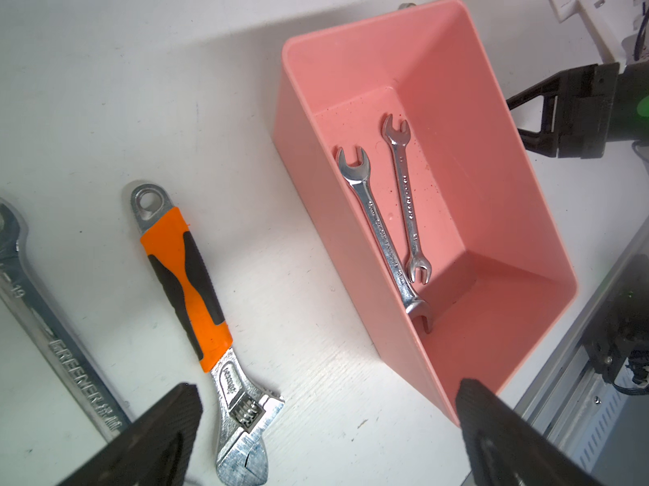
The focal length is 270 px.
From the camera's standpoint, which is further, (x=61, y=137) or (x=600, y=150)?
(x=600, y=150)

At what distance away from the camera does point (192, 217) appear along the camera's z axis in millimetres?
194

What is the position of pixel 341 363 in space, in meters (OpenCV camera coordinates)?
(0.014, 0.093, 0.226)

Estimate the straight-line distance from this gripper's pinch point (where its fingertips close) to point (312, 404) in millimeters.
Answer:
137

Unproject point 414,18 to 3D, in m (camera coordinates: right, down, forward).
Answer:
(0.061, -0.142, 0.181)

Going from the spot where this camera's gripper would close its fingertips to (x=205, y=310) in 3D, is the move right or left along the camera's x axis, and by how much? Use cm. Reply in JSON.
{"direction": "left", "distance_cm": 8.0}

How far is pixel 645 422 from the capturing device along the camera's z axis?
374mm

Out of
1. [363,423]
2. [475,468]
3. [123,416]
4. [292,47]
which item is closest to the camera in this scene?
[475,468]

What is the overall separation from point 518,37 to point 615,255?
32.5 centimetres

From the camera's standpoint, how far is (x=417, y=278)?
0.847 feet

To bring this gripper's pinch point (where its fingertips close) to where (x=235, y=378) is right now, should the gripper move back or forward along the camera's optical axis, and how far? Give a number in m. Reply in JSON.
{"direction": "forward", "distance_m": 0.092}

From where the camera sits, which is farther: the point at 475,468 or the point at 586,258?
the point at 586,258

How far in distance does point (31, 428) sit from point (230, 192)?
169 mm

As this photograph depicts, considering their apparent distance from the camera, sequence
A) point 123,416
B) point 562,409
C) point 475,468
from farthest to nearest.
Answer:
point 562,409, point 123,416, point 475,468

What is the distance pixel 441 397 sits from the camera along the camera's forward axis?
15.7 cm

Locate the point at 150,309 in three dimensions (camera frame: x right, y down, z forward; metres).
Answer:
(-0.113, 0.041, 0.181)

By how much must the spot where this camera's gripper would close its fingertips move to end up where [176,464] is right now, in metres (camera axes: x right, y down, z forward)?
(-0.047, 0.013, -0.012)

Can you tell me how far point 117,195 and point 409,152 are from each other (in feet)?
0.79

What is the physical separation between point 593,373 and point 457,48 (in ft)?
1.35

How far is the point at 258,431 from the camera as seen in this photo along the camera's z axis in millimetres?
188

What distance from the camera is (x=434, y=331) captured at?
0.25 meters

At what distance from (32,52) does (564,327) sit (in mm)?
549

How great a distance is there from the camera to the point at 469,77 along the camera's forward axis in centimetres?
20.9

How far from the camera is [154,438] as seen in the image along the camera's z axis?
0.07 metres

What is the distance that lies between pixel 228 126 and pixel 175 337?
0.15m

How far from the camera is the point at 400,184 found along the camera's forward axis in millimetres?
256

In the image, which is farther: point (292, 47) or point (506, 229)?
point (506, 229)
